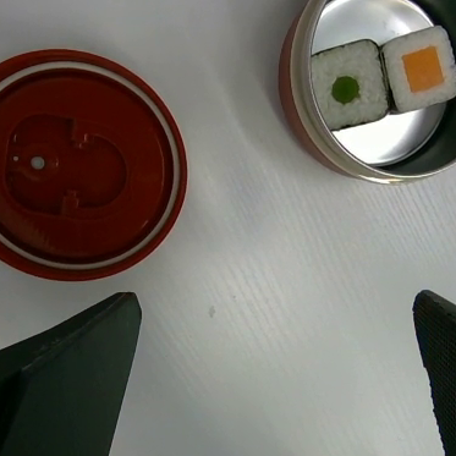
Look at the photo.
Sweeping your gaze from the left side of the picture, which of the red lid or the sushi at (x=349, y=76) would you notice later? the sushi
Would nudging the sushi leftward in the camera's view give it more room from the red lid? no
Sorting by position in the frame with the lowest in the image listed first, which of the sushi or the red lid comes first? the red lid
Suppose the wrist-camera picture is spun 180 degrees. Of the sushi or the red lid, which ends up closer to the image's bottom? the sushi
